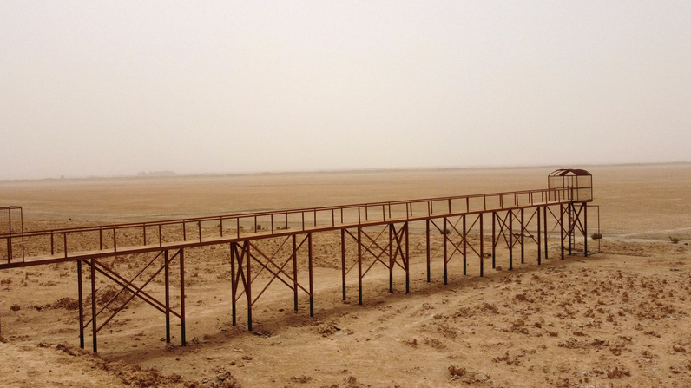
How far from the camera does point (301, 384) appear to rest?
44.2ft

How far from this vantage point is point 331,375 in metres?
14.0

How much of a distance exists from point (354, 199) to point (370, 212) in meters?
21.9

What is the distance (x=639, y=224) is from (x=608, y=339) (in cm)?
2987

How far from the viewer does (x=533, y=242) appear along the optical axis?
119 feet

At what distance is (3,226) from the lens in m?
39.2

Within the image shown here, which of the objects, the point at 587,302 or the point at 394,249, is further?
the point at 394,249

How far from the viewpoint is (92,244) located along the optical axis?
33.9m

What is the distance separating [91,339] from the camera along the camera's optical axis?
56.3ft

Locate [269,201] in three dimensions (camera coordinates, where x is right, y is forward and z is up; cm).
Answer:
(-1051, 7367, -108)

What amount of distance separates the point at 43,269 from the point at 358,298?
55.7 feet

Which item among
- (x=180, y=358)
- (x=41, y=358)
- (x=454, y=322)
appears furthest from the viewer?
(x=454, y=322)

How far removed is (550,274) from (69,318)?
21.2 metres

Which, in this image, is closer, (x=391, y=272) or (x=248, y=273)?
(x=248, y=273)

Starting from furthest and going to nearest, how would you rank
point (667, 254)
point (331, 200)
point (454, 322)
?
point (331, 200) > point (667, 254) > point (454, 322)

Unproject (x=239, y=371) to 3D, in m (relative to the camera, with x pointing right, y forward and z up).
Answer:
(-2.87, 14.45, -4.80)

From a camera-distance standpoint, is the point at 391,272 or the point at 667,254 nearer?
the point at 391,272

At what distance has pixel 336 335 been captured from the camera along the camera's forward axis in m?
17.6

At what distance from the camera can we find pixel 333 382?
1353 centimetres

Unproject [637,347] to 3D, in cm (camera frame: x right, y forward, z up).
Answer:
(824, 1540, -434)

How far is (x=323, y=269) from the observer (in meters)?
28.7

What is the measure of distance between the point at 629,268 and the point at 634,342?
1217cm

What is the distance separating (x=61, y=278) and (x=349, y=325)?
15.8 metres
